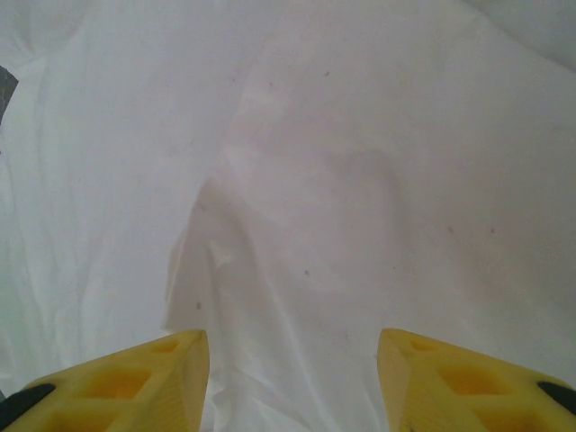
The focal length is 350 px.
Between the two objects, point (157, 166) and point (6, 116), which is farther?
point (6, 116)

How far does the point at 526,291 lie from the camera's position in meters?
0.108

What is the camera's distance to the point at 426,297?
0.415 ft

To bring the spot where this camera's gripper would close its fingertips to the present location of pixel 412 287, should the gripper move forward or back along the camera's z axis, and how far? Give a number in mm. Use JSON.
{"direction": "forward", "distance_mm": 35}

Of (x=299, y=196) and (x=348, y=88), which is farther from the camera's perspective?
(x=299, y=196)

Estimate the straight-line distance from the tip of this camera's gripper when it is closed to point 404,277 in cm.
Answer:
5.6

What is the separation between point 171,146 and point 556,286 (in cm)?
17.5

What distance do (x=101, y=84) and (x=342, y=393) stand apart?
0.712 ft

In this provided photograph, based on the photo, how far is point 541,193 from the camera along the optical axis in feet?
0.332

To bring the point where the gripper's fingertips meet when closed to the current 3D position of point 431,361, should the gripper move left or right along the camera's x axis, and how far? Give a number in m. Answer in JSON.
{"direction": "right", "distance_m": 0.028}

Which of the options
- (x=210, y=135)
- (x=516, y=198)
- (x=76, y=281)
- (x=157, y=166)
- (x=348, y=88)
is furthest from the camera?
(x=76, y=281)

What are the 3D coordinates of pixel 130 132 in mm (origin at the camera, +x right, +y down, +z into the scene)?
(-94, -47, 204)

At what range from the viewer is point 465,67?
10.5 cm

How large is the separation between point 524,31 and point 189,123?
0.140m

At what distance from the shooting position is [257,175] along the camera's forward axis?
15.8cm

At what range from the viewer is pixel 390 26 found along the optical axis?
4.52 inches

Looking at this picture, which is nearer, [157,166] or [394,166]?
[394,166]

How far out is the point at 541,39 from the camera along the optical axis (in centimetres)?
9.4

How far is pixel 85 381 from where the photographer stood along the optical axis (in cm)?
6.6

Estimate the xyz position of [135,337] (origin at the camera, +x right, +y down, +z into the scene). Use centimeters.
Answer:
(-11.2, 9.0, 25.1)

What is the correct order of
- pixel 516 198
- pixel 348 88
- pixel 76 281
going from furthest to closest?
pixel 76 281, pixel 348 88, pixel 516 198

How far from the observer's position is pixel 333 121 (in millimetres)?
133

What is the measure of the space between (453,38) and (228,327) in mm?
166

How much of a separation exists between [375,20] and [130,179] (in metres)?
0.165

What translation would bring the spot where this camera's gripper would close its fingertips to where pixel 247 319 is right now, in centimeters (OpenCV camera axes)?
(-2.3, 2.0, 8.8)

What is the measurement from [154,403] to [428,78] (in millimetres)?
114

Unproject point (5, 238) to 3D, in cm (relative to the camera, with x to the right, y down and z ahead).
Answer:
(-29.6, 2.7, 36.1)
